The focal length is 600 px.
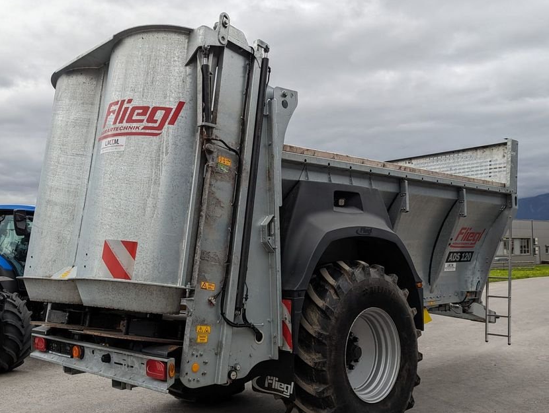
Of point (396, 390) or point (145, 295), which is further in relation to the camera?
point (396, 390)

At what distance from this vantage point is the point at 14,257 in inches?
414

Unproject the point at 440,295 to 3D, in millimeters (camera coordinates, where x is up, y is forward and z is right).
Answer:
(-1043, 7114, 1949)

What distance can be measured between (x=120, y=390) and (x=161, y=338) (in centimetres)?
300

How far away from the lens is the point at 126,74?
4.12 m

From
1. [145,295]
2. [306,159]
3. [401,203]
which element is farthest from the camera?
[401,203]

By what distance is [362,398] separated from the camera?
4.82m

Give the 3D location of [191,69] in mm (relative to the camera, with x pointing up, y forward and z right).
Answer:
(920, 4037, -558)

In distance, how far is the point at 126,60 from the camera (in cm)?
417

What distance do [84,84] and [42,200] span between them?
96 centimetres

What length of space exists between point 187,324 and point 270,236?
886 mm

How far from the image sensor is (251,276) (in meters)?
4.13

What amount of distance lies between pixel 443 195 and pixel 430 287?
110 centimetres

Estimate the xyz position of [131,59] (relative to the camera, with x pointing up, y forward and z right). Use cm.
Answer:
(102, 414, -98)

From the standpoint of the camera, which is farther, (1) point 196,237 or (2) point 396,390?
(2) point 396,390

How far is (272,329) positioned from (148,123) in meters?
1.67

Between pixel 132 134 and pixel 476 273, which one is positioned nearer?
pixel 132 134

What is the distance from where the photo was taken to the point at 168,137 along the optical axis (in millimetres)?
3947

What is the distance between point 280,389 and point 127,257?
150cm

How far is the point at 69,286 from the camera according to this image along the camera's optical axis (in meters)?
4.16

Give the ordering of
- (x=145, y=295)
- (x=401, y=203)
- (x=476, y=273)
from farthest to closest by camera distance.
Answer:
(x=476, y=273) > (x=401, y=203) > (x=145, y=295)

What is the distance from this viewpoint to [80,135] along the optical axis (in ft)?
15.0

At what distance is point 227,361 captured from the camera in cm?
395
